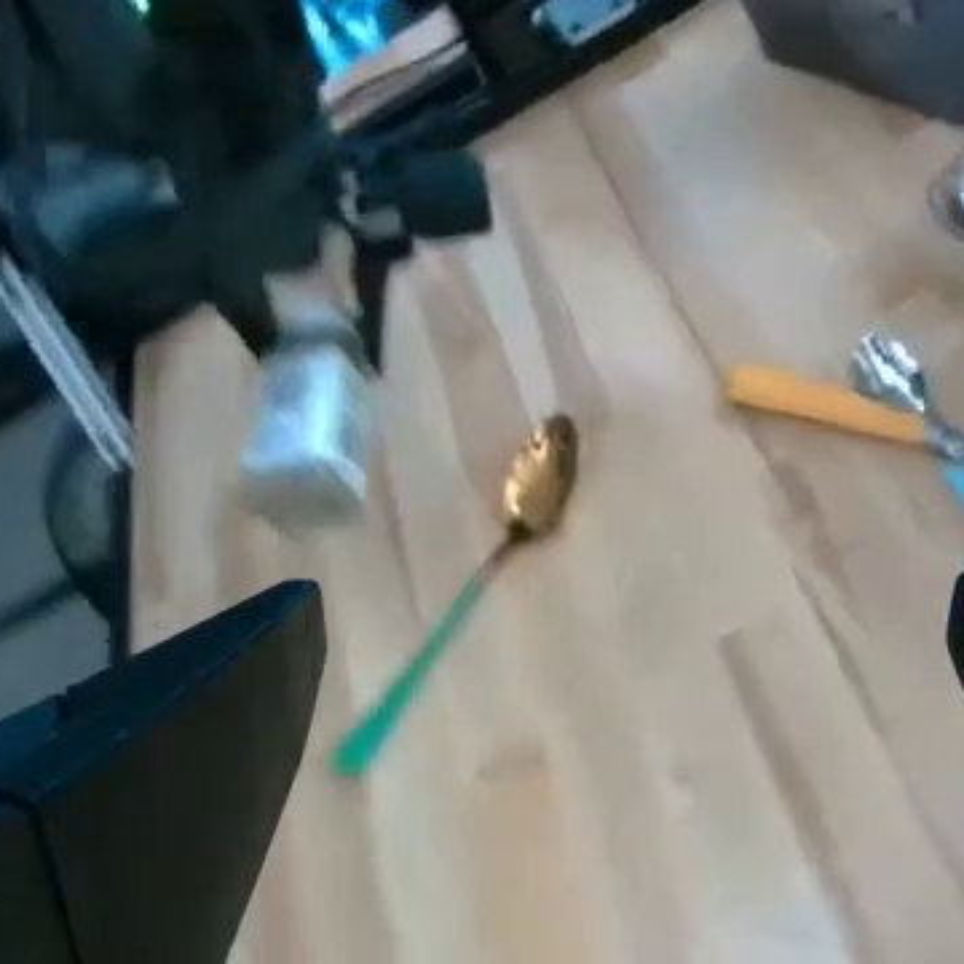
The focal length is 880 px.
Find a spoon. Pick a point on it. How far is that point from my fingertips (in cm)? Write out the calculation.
Where the fingertips would meet: pixel (663, 625), depth ≈ 10.9 cm
Spoon: pixel (547, 459), depth ≈ 42.4 cm
Forward = object depth − fingertip depth = 42.4 − 10.9 = 31.5 cm
Right of the fingertips ≈ -2.5 cm
Down from the fingertips ≈ -2.7 cm
Straight-line distance = √(forward² + right² + down²) = √(31.5² + (-2.5)² + (-2.7)²) = 31.7 cm
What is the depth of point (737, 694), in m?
0.360
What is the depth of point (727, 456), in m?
0.414
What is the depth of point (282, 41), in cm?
34.5
